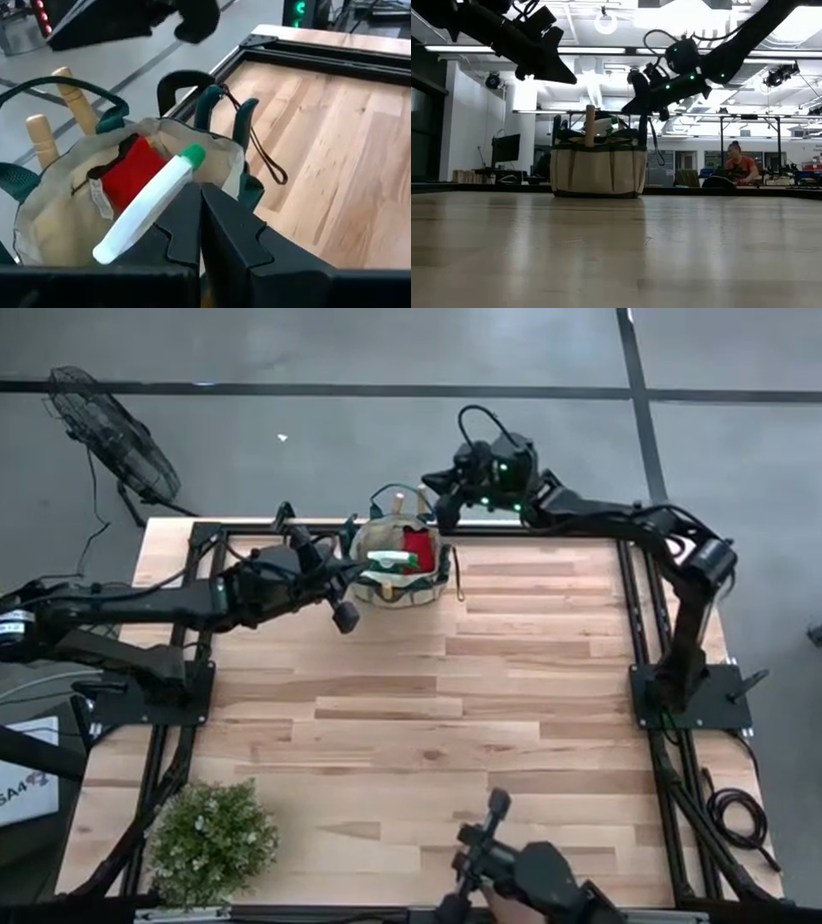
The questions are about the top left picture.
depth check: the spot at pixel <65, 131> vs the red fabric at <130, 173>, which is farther The spot at pixel <65, 131> is deeper.
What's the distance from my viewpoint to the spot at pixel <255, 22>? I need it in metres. Depth: 2.979 m.
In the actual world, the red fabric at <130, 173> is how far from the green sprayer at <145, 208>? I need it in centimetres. Just about 7.9 cm.
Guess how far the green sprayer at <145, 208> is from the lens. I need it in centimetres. Around 19.1 cm.
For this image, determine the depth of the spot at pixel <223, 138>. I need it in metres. Approximately 0.263 m.
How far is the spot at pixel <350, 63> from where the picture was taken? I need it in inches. Close to 23.2 in.
